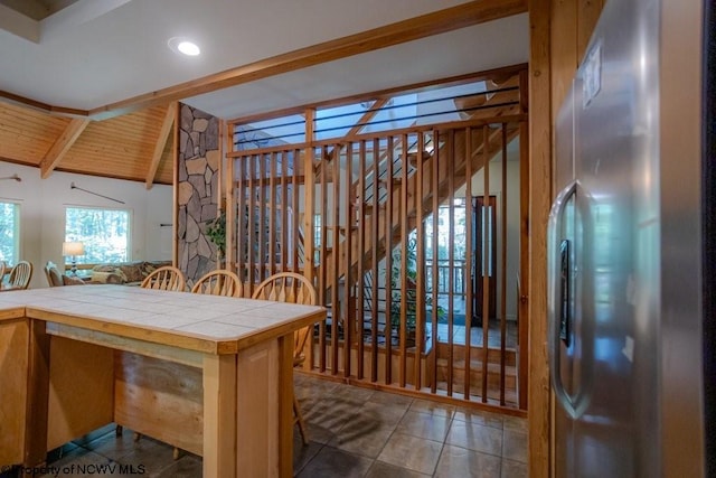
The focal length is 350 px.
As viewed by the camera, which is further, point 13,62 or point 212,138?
point 212,138

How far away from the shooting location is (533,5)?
5.59 ft

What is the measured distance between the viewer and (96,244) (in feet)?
25.9

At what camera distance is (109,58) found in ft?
8.47

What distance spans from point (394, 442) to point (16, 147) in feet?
26.0

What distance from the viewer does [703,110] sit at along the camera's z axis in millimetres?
440

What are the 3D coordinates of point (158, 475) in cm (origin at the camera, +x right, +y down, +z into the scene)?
(-106, 125, 187)

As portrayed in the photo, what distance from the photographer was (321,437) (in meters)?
2.25

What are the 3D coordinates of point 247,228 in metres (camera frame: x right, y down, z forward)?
(-1.19, -0.11, 3.80)

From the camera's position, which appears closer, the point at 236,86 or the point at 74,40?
the point at 74,40

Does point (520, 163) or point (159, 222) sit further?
point (159, 222)

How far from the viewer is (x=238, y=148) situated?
4891 mm

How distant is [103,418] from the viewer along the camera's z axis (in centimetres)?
216

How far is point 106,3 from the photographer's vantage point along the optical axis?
2.06 meters

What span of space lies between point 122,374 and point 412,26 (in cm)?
274

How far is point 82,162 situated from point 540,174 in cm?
874

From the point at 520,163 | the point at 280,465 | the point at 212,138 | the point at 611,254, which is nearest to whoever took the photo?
the point at 611,254

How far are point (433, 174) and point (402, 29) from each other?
3.61ft

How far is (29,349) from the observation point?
1.83m

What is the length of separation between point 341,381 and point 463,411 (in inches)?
41.5

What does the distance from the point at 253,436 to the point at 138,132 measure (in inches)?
297

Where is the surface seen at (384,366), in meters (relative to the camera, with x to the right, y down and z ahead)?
(0.24, 1.14, 3.15)

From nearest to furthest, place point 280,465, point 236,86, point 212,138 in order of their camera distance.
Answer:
1. point 280,465
2. point 236,86
3. point 212,138
